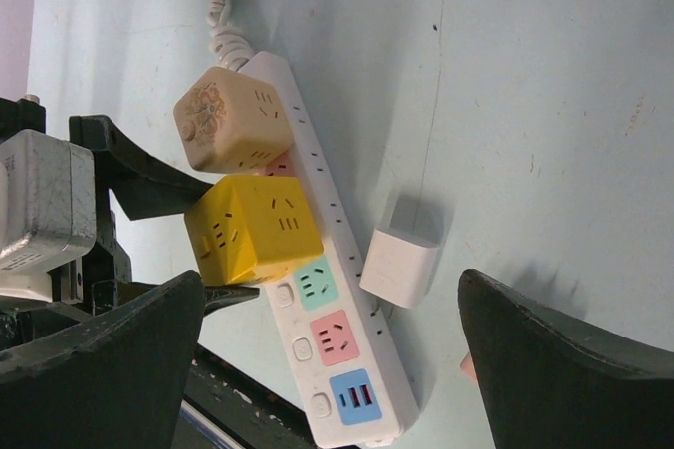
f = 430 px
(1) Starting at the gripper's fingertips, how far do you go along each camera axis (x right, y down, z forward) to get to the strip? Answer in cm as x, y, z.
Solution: (1.0, 5.2, 14.8)
